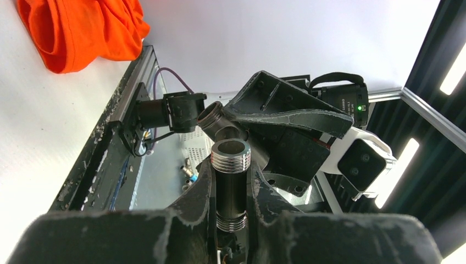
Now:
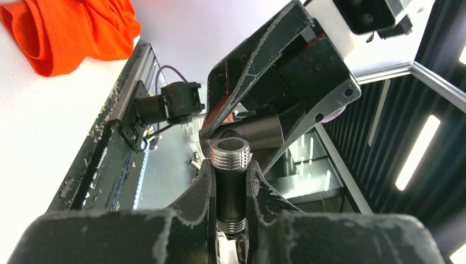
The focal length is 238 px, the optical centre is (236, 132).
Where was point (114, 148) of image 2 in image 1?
[113, 151]
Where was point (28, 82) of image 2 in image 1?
[39, 78]
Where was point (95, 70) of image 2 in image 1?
[102, 69]
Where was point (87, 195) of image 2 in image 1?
[86, 200]
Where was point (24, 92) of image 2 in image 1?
[34, 87]
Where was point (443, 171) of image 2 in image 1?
[419, 192]
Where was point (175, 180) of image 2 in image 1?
[167, 186]
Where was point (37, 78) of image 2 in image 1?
[48, 74]
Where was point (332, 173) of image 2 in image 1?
[314, 188]
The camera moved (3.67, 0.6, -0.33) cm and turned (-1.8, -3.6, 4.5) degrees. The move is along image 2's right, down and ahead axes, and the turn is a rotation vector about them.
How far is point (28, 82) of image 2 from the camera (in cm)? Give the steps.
Same point in image 1: (39, 78)
Lens distortion: small
With the camera's turn undone = (39, 78) rotated by (1.8, 3.6, -4.5) degrees = (58, 87)
Disparity in x = 58 - 28 = 30 px
Pixels from centre = 58 - 236 = -178 px
Depth = (focal length · move right - pixels from centre · move ahead) / disparity = (238 · 3.67 - (-178) · (-0.33)) / 30 = (873.46 - 58.74) / 30 = 814.72 / 30 = 27.2 cm
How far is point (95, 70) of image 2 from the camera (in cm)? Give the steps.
Same point in image 1: (102, 69)
Lens distortion: small
With the camera's turn undone = (102, 69) rotated by (1.8, 3.6, -4.5) degrees = (115, 73)
Disparity in x = 115 - 95 = 20 px
Pixels from centre = 115 - 236 = -121 px
Depth = (focal length · move right - pixels from centre · move ahead) / disparity = (238 · 3.67 - (-121) · (-0.33)) / 20 = (873.46 - 39.93) / 20 = 833.53 / 20 = 41.7 cm
